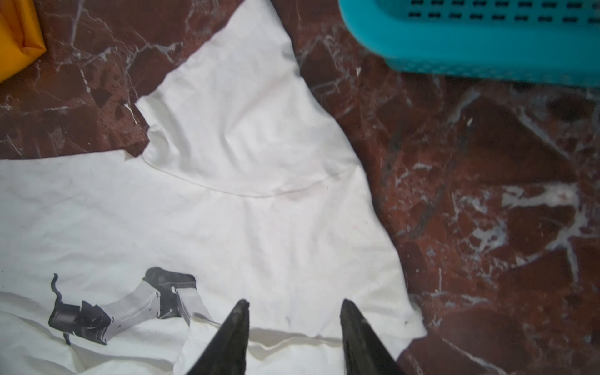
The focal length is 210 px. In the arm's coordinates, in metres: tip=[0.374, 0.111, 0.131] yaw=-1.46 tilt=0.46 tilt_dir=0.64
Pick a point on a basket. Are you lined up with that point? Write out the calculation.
Basket: pixel (470, 42)
Spot straight below the gripper: (319, 233)
Offset right in the image ≈ 0.072 m
Offset up in the image ≈ 0.106 m
Image right, in the arm's axes = (cos(yaw), sin(yaw)) = (cos(-1.46), sin(-1.46)) = (0.111, -0.994)
Image up, in the arm's axes = (-sin(yaw), cos(yaw)) = (0.994, 0.111)
Move = offset right × image right + offset up × image up = 0.072 × (0.111, -0.994) + 0.106 × (0.994, 0.111) = (0.113, -0.060) m
Goal = tip + move = (0.374, 0.111) + (0.113, -0.060) = (0.487, 0.051) m
Distance to move = √(0.113² + (-0.060)²) = 0.128 m
Lined up (within 0.02 m)? 0.128 ≥ 0.02, so no
